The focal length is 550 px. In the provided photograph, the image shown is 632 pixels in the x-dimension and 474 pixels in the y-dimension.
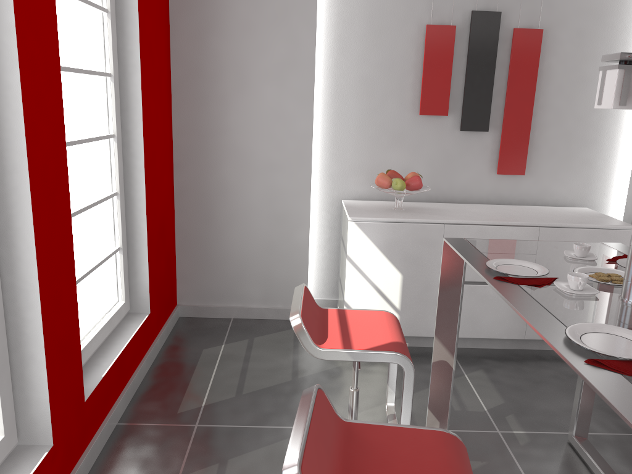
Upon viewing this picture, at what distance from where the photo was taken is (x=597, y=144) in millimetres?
3989

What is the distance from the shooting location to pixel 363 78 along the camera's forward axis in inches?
151

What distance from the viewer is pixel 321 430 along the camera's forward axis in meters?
1.30

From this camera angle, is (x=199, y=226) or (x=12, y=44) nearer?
(x=12, y=44)

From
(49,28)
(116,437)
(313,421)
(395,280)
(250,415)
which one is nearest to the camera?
(313,421)

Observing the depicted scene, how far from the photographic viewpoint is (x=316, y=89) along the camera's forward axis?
3.86 meters

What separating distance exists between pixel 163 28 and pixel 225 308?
194 cm

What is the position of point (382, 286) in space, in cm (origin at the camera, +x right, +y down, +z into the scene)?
(43, 32, 350)

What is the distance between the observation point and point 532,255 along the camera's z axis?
2188mm

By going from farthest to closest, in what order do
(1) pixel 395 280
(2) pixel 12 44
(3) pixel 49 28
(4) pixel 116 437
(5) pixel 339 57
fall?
(5) pixel 339 57, (1) pixel 395 280, (4) pixel 116 437, (3) pixel 49 28, (2) pixel 12 44

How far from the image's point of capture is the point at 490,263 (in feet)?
6.58

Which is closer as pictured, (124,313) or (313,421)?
(313,421)

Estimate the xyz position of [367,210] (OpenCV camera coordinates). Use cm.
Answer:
(34, -18, 363)

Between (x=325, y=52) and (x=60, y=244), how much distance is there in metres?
2.42

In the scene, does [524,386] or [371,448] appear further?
[524,386]

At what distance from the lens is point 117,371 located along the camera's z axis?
2718 millimetres

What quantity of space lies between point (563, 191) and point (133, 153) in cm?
304

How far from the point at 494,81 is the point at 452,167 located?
66 cm

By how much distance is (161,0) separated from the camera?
332 centimetres

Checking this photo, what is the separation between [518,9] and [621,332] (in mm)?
3010

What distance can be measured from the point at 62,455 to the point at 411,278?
2.18m

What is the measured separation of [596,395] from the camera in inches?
122

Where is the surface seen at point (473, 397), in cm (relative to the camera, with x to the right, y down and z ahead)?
(88, 89, 305)
